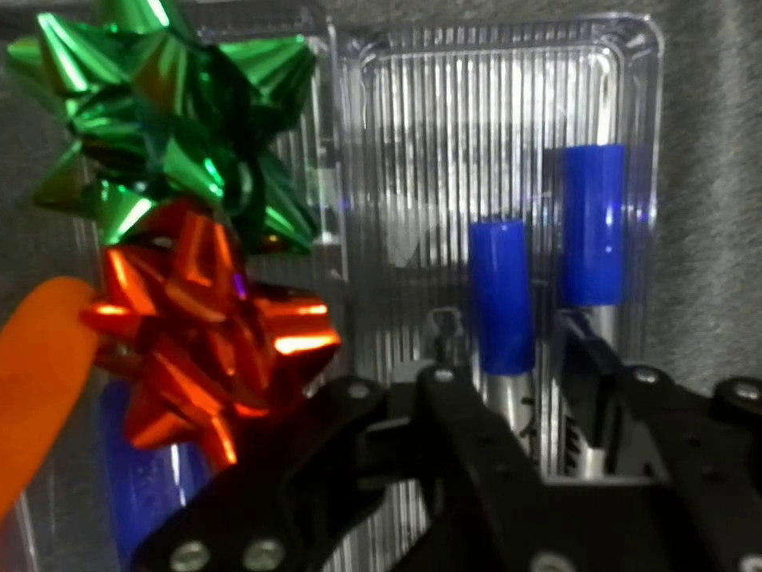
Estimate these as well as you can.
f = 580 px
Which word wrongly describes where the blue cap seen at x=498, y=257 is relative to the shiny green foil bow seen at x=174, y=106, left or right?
left
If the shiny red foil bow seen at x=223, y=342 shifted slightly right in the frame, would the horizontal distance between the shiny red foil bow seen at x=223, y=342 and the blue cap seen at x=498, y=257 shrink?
yes
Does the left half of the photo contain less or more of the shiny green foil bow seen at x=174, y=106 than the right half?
more
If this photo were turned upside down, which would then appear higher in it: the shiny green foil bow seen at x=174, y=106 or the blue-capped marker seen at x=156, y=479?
the blue-capped marker
